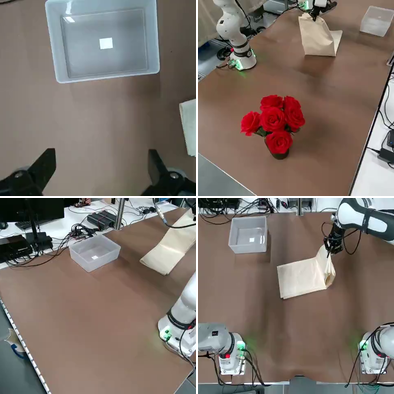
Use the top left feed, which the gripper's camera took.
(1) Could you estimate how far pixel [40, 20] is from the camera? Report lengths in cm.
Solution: About 58.0 centimeters.
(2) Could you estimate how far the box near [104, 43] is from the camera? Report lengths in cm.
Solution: About 57.6 centimeters.
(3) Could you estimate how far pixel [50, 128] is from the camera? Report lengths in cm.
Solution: About 63.6 centimeters.
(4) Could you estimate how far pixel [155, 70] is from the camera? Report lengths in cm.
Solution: About 49.2 centimeters.
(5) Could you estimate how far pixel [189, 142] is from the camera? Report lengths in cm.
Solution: About 58.7 centimeters.
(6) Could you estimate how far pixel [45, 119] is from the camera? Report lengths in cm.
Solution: About 63.2 centimeters.
